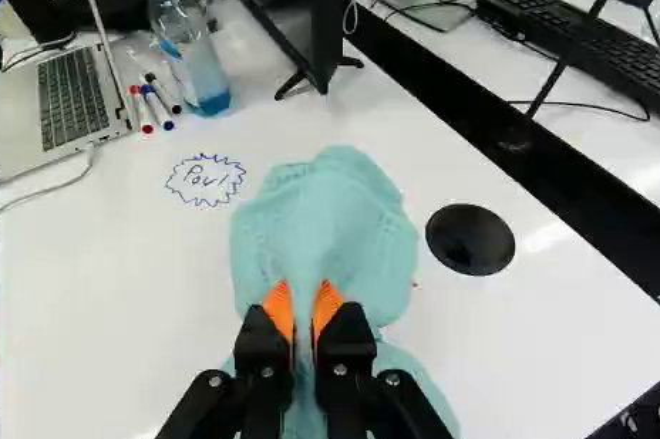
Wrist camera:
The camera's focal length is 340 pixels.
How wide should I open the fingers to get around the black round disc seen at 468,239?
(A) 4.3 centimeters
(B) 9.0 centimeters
B
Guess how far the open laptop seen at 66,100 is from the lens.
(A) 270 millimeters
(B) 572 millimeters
B
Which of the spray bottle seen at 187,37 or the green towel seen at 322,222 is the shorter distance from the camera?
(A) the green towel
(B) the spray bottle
A
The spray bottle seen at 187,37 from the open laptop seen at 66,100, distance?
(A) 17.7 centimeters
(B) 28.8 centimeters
B
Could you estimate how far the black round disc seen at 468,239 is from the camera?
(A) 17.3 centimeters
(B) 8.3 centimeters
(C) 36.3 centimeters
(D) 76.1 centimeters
C
